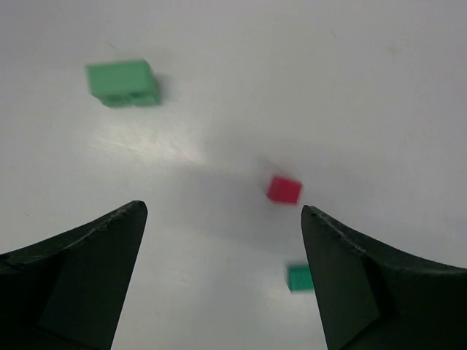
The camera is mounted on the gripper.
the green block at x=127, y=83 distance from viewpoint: 11.1 in.
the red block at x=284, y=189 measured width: 1.5 in.
